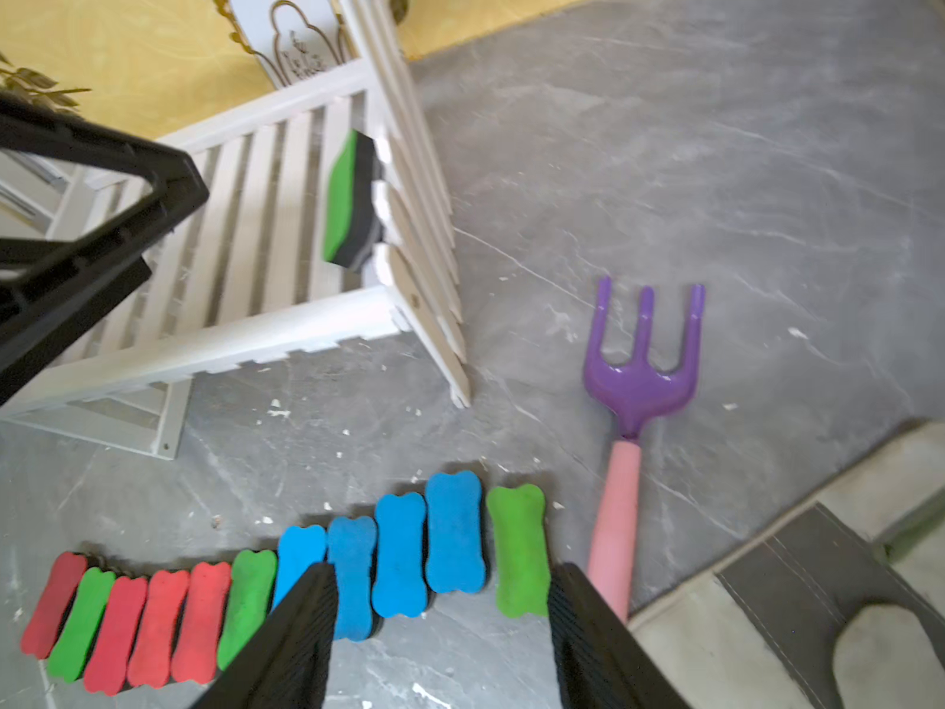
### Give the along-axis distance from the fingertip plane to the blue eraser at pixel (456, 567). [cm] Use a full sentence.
Depth-wise, along the approach, the blue eraser at pixel (456, 567) lies in front of the fingers by 11.2 cm.

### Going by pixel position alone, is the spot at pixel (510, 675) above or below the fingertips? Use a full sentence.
In the 2D image, the spot at pixel (510, 675) is below the fingertips.

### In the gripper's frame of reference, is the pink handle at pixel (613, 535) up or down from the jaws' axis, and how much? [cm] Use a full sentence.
In the end effector's frame, the vertical correction needed to align with the pink handle at pixel (613, 535) is 10.8 cm down.

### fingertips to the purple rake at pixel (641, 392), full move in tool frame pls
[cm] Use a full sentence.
The TCP reaches the purple rake at pixel (641, 392) after a tool-frame translation of 14.0 cm to the right, 5.5 cm down and 17.4 cm forward.

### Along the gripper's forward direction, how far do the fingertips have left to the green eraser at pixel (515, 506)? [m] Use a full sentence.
The approach-axis offset between the TCP and the green eraser at pixel (515, 506) is 0.129 m.

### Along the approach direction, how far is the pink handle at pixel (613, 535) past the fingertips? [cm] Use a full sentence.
Measured along the approach axis, the fingertips are short of the pink handle at pixel (613, 535) by 10.8 cm.

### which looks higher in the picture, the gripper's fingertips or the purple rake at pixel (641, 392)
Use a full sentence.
The purple rake at pixel (641, 392) is higher in the picture.

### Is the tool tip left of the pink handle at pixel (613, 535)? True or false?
True

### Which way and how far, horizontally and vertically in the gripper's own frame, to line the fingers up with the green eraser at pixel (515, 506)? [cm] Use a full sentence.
To center the green eraser at pixel (515, 506) on the tool axis, the gripper moves 5.1 cm to the right and 10.8 cm down.

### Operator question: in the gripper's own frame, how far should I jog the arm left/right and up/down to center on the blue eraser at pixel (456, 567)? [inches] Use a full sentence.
Aligning the claw with the blue eraser at pixel (456, 567) in the gripper's frame takes 0.5 in to the right and 5.5 in down.

